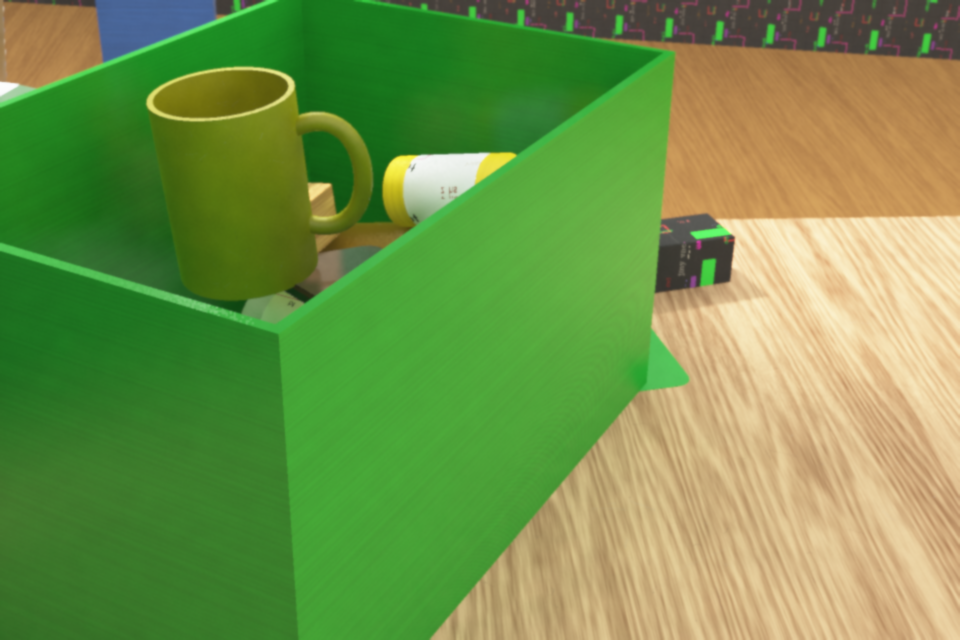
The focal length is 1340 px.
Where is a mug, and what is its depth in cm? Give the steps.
Position in the image: (245, 180)
Edge pixels: (245, 67), (289, 288)
Apparent span = √((289 − 245)² + (288 − 67)²) = 225 px
Real span ≈ 12.4 cm
Depth = focal length × real span / apparent span = 1340 × 12.4 / 225 = 73.8 cm
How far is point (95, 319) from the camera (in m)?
0.51
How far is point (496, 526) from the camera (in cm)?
69.3
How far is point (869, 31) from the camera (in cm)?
402.2
